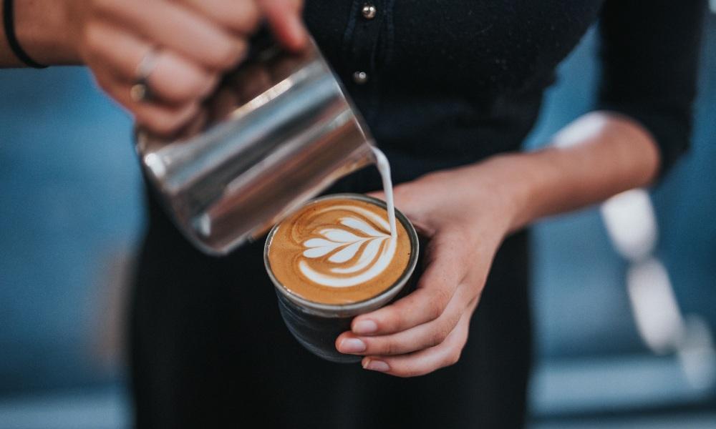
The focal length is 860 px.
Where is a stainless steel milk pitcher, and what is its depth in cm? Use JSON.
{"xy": [256, 148], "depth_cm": 40.3}
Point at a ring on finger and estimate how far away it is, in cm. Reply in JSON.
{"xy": [143, 76], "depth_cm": 35.9}
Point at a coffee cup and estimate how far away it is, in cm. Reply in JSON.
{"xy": [338, 267], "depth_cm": 49.7}
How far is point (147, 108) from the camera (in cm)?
36.9
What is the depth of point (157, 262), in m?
0.603
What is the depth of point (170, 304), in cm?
59.7
